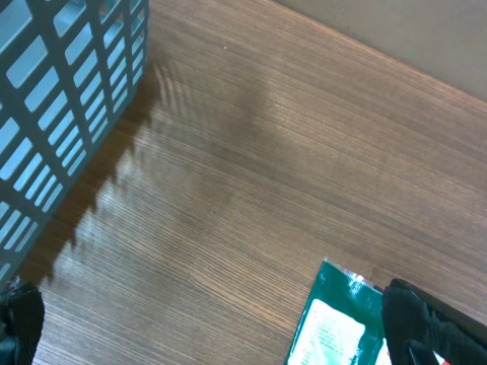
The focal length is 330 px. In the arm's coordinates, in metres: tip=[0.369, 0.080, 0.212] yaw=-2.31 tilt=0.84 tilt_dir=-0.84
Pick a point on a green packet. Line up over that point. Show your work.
Green packet: pixel (339, 336)
Where the gripper would land: (186, 308)
Gap right in the image ≈ 0.140 m
Gap up in the image ≈ -0.023 m
Image right, in the arm's axes = (cos(yaw), sin(yaw)) = (cos(-2.31), sin(-2.31)) = (-0.674, -0.739)
Image up, in the arm's axes = (-sin(yaw), cos(yaw)) = (0.739, -0.674)
Move = gap right · image right + gap up · image up = 0.140 · (-0.674, -0.739) + (-0.023) · (0.739, -0.674) = (-0.111, -0.088) m
Goal = tip + move = (0.369, 0.080) + (-0.111, -0.088) = (0.258, -0.008) m
Length of the move = √((-0.111)² + (-0.088)²) = 0.142 m
Already lined up (within 0.02 m)? 0.142 ≥ 0.02, so no
